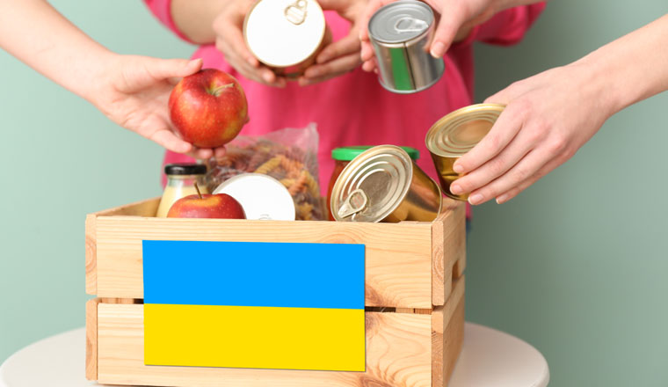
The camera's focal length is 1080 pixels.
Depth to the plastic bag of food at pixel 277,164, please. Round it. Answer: Roughly 112 centimetres.
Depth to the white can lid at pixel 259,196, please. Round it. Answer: Roughly 107 centimetres.
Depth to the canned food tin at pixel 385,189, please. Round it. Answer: Roughly 99 centimetres.
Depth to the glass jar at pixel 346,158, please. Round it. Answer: Roughly 105 centimetres.
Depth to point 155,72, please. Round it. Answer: Roughly 111 centimetres.
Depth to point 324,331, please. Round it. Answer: Roughly 97 centimetres.
